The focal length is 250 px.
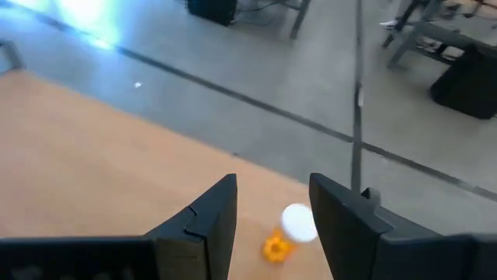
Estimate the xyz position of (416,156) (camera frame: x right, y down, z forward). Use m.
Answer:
(1.277, 0.124, 1.967)

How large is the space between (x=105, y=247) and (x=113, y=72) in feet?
6.715

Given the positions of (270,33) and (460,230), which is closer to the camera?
(460,230)

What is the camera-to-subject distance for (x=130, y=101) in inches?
64.42

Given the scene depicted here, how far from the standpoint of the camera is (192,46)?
7.330ft

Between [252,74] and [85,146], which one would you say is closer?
[85,146]

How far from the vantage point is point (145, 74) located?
183.8 cm

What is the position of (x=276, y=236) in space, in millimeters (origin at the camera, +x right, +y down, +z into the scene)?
(18, 74, 192)

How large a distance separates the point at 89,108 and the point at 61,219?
0.125 meters

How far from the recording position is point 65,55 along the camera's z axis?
1767mm

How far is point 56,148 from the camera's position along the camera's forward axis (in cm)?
23.1

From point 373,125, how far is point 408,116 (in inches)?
19.97

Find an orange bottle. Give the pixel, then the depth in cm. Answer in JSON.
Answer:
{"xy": [284, 233], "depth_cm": 16.8}

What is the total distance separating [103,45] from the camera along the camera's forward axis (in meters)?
1.941

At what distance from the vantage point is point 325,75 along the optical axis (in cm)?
243.6

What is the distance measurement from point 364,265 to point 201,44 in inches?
96.59

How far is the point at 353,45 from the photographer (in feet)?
10.106

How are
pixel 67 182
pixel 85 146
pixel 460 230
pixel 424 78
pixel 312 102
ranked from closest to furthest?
1. pixel 67 182
2. pixel 85 146
3. pixel 460 230
4. pixel 312 102
5. pixel 424 78
